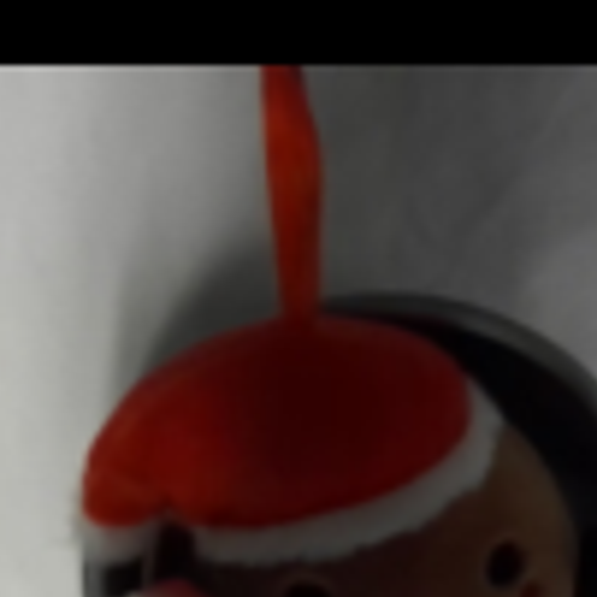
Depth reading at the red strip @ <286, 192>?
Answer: 13.9 cm
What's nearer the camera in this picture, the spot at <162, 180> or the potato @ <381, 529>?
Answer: the potato @ <381, 529>
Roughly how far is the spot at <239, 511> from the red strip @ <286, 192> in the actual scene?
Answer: 5.9 cm
